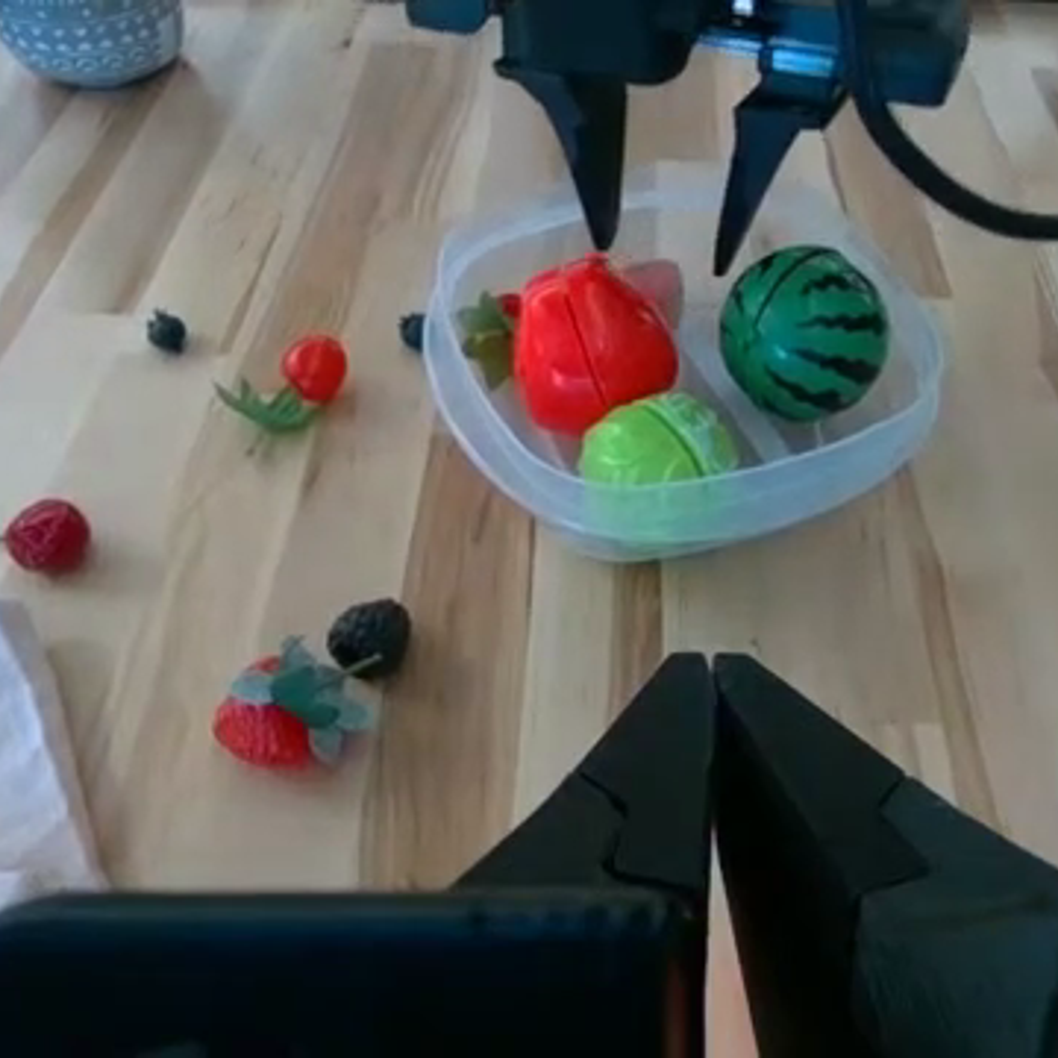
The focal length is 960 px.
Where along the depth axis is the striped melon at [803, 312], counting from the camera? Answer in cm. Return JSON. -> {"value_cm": 32.1}
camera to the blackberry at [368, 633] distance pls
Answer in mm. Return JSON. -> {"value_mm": 294}
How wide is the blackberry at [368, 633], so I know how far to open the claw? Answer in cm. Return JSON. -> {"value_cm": 2.6}
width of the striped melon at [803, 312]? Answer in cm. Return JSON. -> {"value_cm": 5.7}
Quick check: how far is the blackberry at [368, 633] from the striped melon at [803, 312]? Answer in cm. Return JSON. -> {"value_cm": 17.6}
